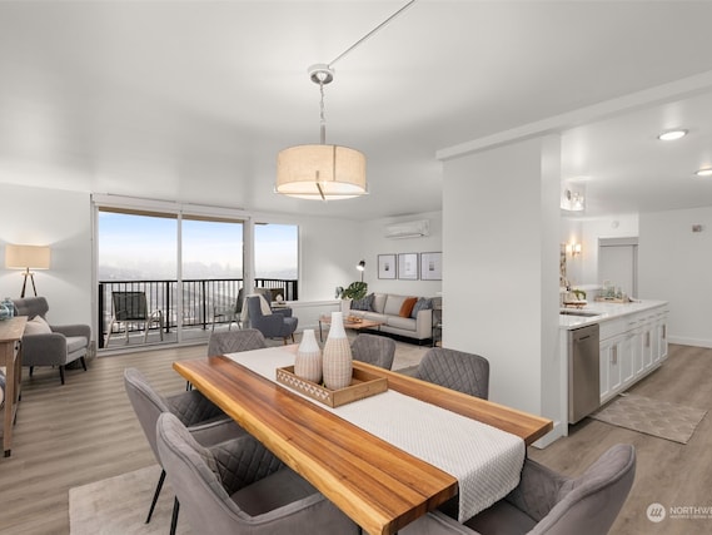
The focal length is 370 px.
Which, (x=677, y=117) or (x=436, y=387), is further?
(x=677, y=117)

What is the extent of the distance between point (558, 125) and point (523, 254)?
0.95m

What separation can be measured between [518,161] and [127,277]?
661cm

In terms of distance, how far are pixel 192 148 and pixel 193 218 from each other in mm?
3491

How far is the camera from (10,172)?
4.10m

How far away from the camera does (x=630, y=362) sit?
4178 mm

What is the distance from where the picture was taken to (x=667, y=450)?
289 cm

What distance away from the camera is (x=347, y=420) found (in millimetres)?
1476

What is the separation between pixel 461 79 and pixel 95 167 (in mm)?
3846

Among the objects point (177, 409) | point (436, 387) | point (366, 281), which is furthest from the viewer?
point (366, 281)

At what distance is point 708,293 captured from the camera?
6481 millimetres

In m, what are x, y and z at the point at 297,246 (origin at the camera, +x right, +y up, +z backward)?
(-1.24, 0.44, -7.75)

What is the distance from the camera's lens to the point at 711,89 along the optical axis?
7.26ft

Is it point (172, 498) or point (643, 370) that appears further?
point (643, 370)

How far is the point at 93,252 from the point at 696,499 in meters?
6.70

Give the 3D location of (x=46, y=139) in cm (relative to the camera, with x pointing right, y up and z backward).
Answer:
(-265, 109, -309)

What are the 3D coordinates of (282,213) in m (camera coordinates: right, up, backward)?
(-1.48, 1.07, -7.38)

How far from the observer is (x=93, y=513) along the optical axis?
1.97 metres

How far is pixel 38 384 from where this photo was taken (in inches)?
159

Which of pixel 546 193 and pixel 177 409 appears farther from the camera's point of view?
pixel 546 193

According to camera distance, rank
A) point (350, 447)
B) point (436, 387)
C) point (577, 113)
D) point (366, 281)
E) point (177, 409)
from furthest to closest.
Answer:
point (366, 281) > point (577, 113) > point (177, 409) > point (436, 387) > point (350, 447)

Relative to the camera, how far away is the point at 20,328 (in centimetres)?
289

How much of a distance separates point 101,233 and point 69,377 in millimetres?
2667
